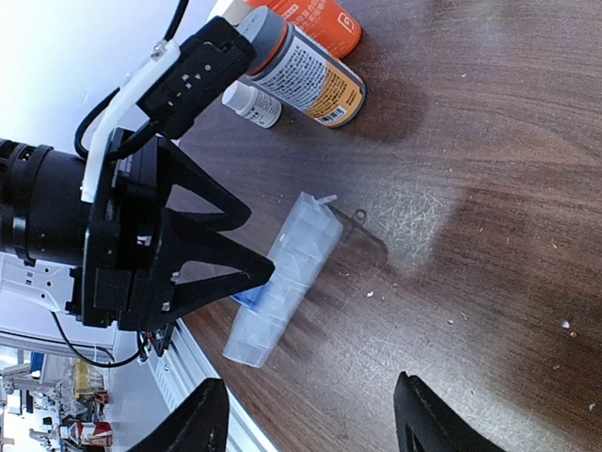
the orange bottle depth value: 23.8 cm
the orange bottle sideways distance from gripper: Right: 1.3 cm
